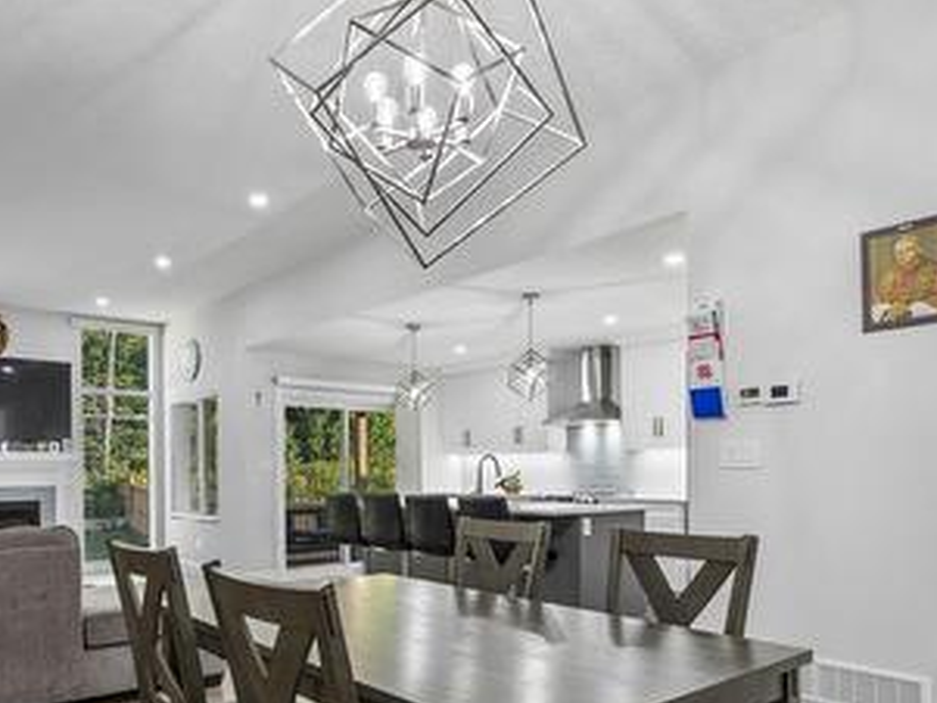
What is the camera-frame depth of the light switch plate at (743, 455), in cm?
331.8
